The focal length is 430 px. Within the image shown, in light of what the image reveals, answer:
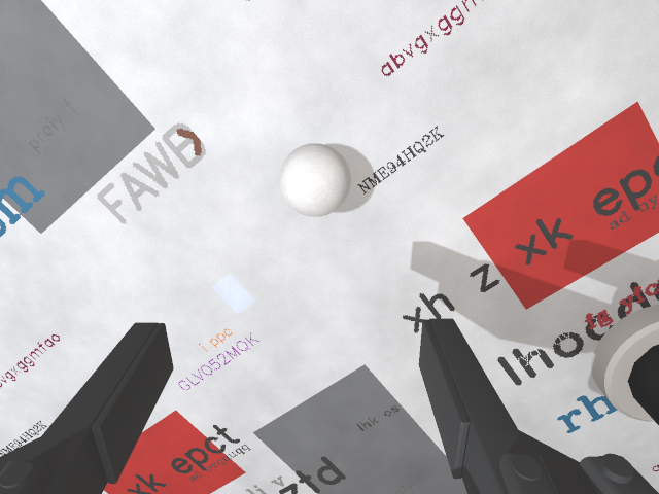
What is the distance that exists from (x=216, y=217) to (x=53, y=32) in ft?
0.459

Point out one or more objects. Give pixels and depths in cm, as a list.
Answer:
- ball (315,180): 23.1 cm

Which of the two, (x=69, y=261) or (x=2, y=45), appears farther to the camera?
(x=69, y=261)

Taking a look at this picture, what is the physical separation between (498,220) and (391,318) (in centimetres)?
10.0

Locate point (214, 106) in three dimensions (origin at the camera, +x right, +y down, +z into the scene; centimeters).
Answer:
(-7.0, -8.5, 25.9)

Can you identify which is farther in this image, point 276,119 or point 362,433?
point 362,433

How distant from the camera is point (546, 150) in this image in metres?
0.262

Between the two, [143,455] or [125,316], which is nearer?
[125,316]

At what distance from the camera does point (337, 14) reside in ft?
0.783

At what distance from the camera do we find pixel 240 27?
24.2cm

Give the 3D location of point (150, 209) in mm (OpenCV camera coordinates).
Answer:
(-119, -25, 284)

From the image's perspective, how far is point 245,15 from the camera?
24.0 cm

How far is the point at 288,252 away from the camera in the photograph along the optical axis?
29.2 cm

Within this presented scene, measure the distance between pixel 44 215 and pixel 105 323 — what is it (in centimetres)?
8.8

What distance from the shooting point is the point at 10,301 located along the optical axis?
313mm

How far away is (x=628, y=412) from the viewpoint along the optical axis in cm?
30.9

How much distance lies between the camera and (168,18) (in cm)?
24.2

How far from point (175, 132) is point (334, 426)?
0.254 m
